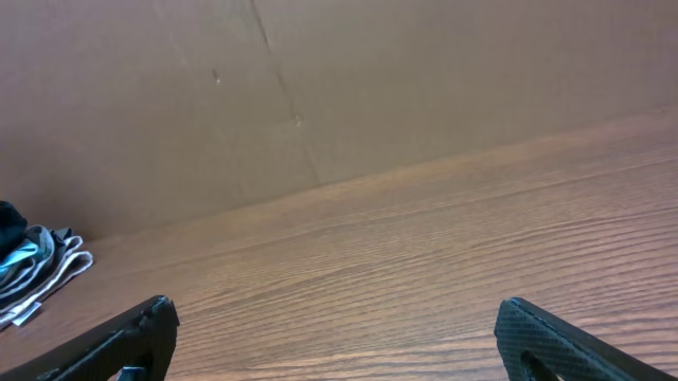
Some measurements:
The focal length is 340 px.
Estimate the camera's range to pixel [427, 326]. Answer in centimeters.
I'd estimate 30.6 cm.
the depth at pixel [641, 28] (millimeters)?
499 mm.
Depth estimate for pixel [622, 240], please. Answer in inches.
Depth: 12.9 in.
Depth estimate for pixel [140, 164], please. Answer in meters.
Looks like 0.640 m.
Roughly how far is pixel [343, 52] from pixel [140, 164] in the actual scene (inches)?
Approximately 16.8 in.
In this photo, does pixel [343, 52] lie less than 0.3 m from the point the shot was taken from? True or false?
false
